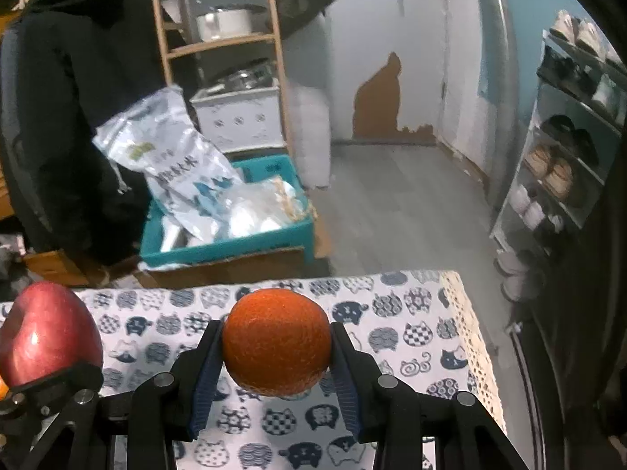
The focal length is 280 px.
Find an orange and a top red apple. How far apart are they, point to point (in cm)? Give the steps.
Orange: at (277, 333), depth: about 9.5 cm
Top red apple: at (49, 330), depth: about 9.3 cm
Gap across the image: about 10.6 cm
Depth gap = 9.5 - 9.3 = 0.2 cm
Distance = sqrt(gap across the image^2 + depth gap^2) = sqrt(10.6^2 + 0.2^2) = 10.6 cm
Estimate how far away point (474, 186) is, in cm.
111.4
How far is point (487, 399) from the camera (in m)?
0.22
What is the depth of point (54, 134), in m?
0.40
